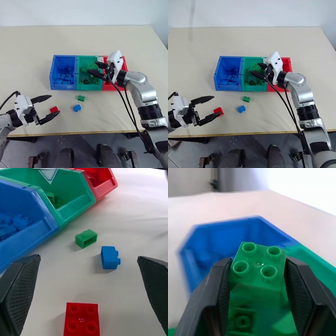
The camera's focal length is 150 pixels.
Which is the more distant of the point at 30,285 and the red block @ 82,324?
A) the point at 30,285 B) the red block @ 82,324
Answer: B
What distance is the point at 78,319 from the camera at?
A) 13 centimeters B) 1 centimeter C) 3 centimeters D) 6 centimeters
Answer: A
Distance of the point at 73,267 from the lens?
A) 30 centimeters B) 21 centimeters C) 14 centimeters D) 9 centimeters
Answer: B
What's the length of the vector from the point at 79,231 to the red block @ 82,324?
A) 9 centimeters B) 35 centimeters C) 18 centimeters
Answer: C
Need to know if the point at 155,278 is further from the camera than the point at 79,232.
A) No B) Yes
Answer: A
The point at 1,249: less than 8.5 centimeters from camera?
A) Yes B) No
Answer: B
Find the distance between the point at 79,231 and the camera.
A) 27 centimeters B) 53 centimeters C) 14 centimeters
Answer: A
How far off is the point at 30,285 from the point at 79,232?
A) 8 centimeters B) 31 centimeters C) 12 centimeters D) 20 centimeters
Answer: D
